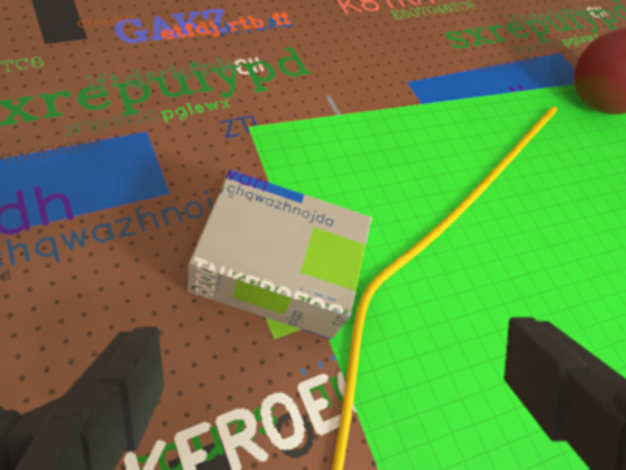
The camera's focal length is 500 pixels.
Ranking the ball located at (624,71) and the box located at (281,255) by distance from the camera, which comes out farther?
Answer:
the ball
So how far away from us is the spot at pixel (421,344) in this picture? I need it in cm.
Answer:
27.5 centimeters
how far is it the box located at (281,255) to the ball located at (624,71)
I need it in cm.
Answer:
29.3 centimeters
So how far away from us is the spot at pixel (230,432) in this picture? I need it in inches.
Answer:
9.0 inches
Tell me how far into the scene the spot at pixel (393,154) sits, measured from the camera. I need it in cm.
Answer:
34.0 centimeters
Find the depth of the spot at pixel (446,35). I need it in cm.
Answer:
42.2 centimeters
